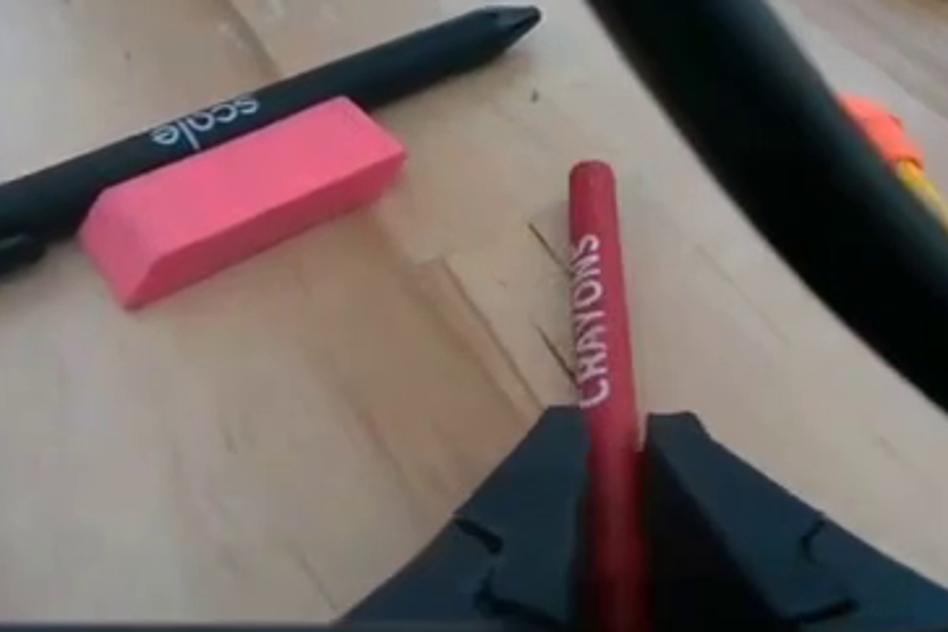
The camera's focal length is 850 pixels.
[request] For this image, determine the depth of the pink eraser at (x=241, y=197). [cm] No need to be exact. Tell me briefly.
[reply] Somewhere near 12 centimetres.
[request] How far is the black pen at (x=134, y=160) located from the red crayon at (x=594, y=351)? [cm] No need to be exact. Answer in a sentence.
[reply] I'd say 7 centimetres.
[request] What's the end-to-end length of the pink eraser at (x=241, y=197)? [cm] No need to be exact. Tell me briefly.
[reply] About 5 centimetres.
